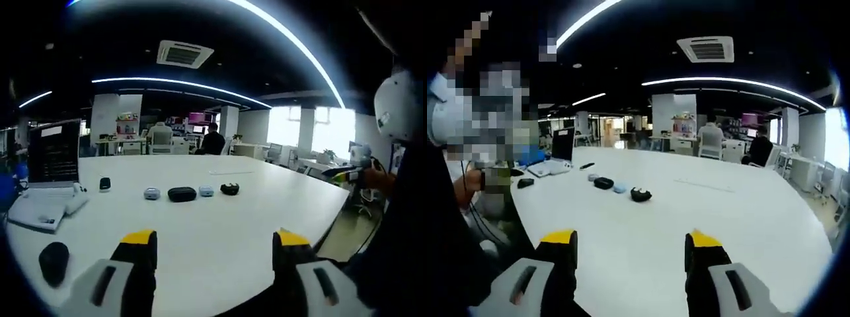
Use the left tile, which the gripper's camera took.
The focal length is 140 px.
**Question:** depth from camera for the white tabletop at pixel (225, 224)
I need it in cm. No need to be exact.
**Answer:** 32 cm

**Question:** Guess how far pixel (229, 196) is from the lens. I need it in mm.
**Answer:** 482 mm

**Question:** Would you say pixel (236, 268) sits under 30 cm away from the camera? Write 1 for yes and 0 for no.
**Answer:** 1

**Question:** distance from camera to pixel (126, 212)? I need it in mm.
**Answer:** 295 mm

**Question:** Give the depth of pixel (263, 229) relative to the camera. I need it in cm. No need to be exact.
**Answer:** 30 cm

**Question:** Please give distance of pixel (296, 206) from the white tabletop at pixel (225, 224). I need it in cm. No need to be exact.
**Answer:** 28 cm

